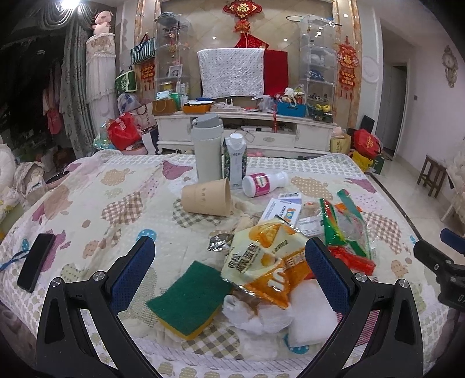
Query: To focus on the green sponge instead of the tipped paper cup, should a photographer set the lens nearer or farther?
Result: nearer
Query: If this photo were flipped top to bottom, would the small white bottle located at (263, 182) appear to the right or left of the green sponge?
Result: right
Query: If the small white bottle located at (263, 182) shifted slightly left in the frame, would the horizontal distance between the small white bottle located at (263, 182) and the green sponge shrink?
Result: yes
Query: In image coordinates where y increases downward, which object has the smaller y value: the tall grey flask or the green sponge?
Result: the tall grey flask
